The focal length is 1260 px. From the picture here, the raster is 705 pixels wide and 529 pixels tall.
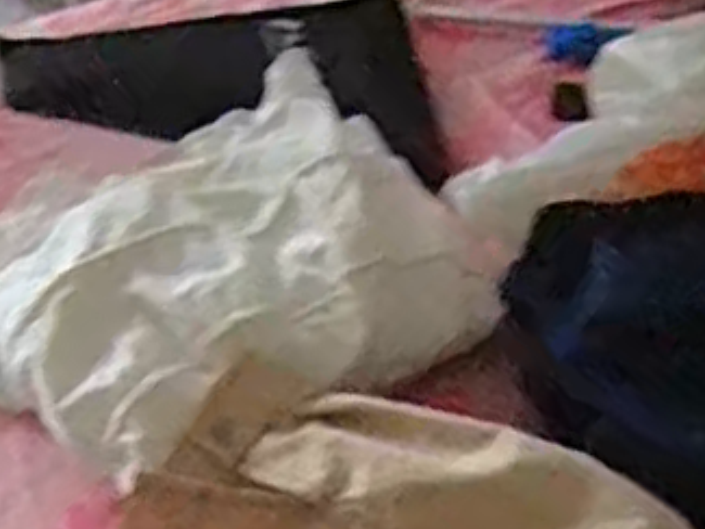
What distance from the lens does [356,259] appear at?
0.670 meters

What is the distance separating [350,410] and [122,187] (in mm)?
217

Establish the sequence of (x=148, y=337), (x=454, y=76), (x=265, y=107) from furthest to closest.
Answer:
(x=454, y=76) → (x=265, y=107) → (x=148, y=337)

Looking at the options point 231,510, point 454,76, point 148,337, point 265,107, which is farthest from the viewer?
point 454,76

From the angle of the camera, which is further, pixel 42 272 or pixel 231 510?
pixel 42 272

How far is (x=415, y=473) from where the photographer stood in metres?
0.565

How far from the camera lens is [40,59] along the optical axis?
986 millimetres

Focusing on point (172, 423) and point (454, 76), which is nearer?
point (172, 423)

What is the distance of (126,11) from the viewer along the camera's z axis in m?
1.061

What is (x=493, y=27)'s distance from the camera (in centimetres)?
102.6

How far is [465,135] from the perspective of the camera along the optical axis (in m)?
0.889

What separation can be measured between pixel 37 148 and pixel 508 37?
0.389 metres

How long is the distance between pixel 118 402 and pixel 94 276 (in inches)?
3.08

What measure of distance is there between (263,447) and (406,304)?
4.86 inches

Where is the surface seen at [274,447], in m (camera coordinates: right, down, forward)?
(-0.037, 0.086, 0.594)

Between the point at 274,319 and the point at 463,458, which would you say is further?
the point at 274,319

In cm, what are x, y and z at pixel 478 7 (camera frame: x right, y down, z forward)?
(10.4, -21.3, 104.7)

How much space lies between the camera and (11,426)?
0.681 m

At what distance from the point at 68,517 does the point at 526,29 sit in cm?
58.4

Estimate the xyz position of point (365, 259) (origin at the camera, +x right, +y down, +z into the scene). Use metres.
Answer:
(0.007, -0.003, 0.670)

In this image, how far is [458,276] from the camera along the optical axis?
27.30 inches

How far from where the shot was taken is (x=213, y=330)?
0.629 m

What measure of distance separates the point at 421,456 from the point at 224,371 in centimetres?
11.0
